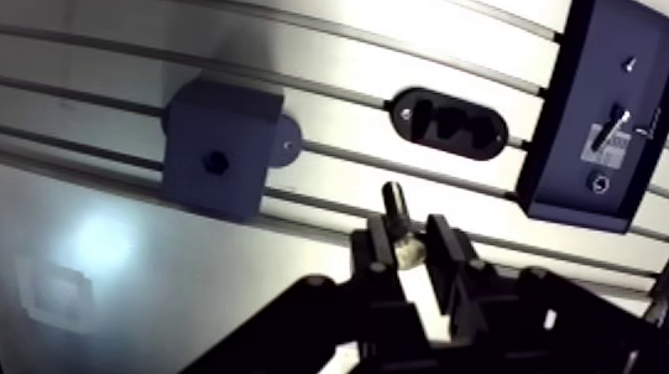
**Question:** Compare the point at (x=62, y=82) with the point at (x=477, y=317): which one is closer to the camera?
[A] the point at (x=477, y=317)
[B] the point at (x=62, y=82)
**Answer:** [A]

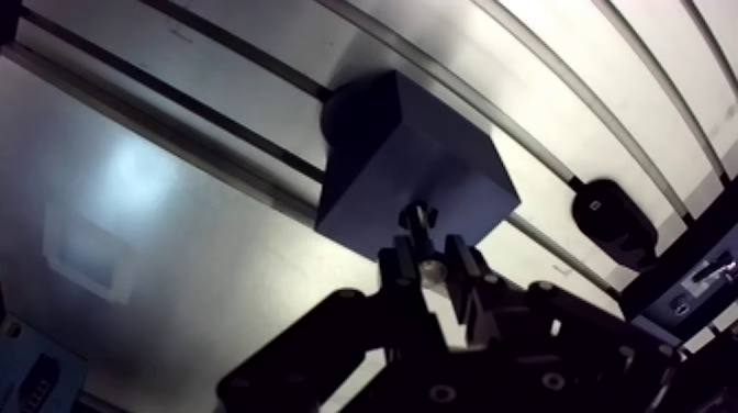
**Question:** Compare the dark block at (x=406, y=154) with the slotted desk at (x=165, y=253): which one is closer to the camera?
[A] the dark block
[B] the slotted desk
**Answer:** [A]

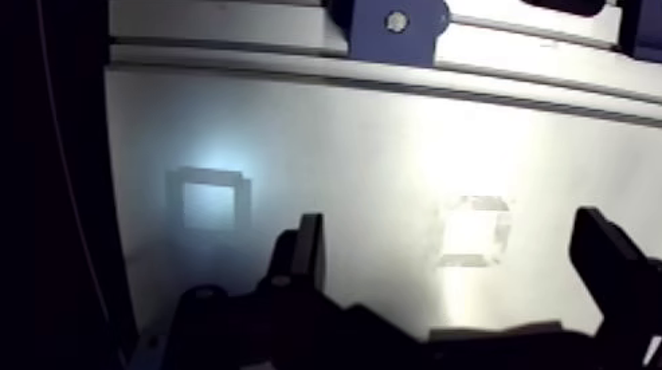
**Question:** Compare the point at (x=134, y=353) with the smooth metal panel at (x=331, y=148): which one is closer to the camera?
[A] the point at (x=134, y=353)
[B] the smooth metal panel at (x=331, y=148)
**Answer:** [B]

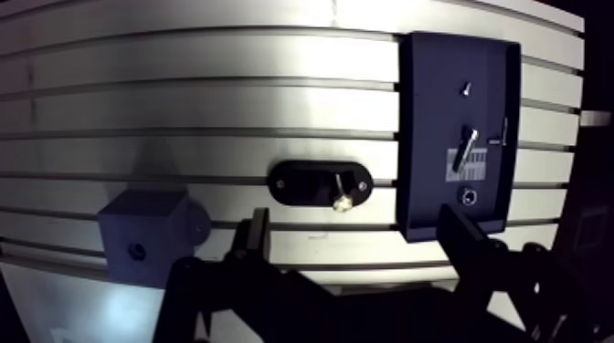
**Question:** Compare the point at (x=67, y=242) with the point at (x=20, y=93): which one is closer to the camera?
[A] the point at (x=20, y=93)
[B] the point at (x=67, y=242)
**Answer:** [A]

